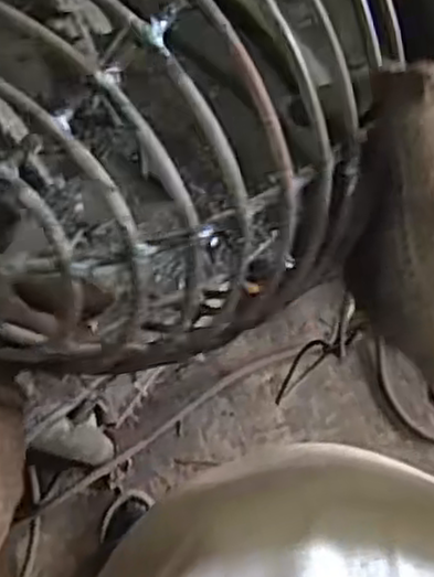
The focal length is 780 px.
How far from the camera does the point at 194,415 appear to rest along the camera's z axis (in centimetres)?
133.7

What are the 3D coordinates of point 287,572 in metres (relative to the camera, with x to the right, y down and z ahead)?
(0.027, 0.106, 0.313)

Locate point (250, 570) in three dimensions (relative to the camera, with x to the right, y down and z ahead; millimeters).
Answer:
(13, 109, 322)

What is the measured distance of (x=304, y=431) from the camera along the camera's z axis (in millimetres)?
1343

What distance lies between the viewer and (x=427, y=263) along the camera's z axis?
29.8cm

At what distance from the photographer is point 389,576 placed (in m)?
0.311

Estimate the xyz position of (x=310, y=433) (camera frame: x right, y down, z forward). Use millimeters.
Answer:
(158, 236, 1344)

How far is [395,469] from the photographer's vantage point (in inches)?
15.45

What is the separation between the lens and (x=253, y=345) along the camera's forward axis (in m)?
1.356

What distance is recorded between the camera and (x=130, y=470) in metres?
1.309

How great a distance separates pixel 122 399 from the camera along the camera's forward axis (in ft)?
3.829

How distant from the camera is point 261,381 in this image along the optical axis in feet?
4.427
